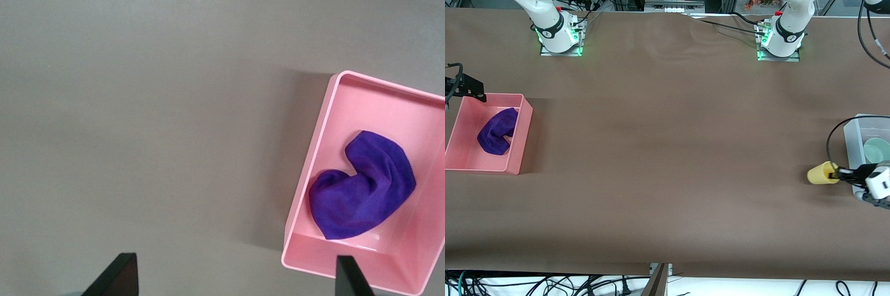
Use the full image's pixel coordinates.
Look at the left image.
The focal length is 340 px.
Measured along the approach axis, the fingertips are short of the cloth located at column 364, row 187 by 38.1 cm.
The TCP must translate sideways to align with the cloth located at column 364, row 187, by 18.1 cm to the right.
